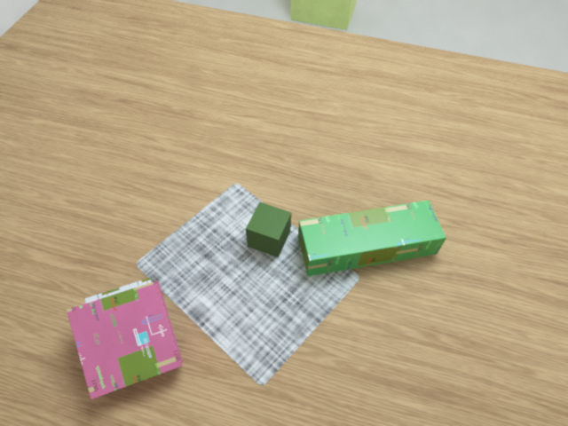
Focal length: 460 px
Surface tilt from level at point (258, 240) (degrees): 90
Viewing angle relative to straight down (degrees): 35
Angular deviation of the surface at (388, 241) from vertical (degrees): 90
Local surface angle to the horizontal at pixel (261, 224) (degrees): 0
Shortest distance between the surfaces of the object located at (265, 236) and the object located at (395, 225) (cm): 1.5
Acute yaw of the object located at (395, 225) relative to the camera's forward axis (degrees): 78
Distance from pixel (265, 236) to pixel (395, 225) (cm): 19.8
